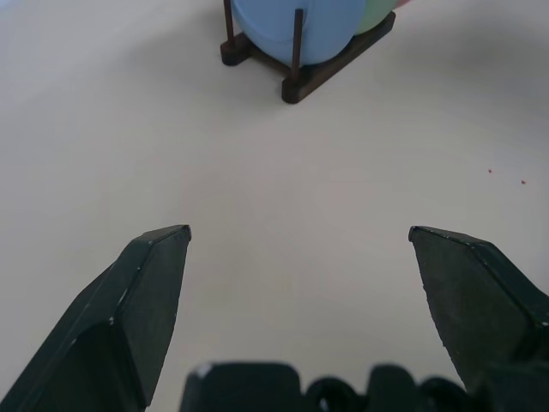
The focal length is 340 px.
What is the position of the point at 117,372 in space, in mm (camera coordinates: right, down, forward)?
(-28, 30, 62)

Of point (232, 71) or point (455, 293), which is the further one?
point (232, 71)

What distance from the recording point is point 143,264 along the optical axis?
6.9 cm

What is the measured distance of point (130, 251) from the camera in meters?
0.073

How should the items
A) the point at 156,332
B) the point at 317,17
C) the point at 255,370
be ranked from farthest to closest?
the point at 317,17, the point at 156,332, the point at 255,370

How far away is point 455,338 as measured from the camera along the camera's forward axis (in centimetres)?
7.9

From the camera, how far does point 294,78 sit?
33.2cm

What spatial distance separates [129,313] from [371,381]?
0.045m

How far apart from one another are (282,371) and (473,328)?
46 mm

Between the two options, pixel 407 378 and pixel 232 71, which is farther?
pixel 232 71

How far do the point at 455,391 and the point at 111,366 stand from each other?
6.0 centimetres

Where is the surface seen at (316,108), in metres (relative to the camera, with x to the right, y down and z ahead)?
(0.046, -0.101, 0.341)

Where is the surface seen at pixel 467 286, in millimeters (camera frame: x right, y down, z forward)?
(44, 18, 75)

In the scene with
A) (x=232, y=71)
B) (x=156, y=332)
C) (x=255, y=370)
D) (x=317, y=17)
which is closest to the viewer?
(x=255, y=370)

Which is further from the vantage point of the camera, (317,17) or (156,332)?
(317,17)

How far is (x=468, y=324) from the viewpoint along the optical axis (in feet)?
0.244

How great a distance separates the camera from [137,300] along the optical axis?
0.065 meters

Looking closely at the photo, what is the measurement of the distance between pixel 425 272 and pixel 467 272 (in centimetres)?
2.0

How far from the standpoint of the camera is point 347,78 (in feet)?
1.190

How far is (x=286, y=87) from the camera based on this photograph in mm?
335

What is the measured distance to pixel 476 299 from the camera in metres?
0.072

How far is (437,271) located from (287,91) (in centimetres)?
28.2
